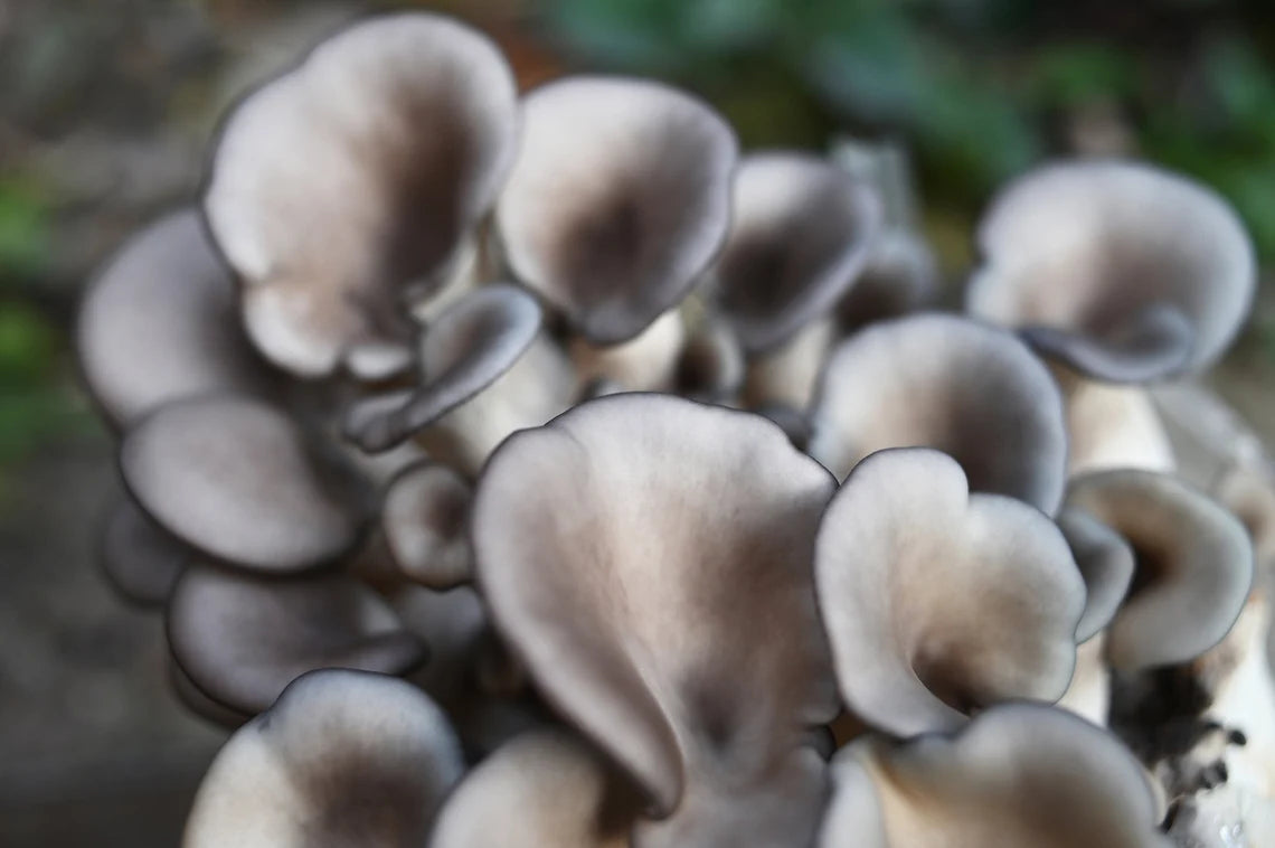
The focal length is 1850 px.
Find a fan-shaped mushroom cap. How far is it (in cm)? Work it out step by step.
Pixel: (668, 604)
Edge pixels: (581, 406), (775, 841)
Apparent size = √((775 - 581)² + (841 - 406)²) = 476 px
True size ≈ 8.0 cm
Distance = focal length × true size / apparent size = 1850 × 8.0 / 476 = 31.1 cm
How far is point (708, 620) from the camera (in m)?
0.318
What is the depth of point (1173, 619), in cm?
34.6
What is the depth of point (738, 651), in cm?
31.7
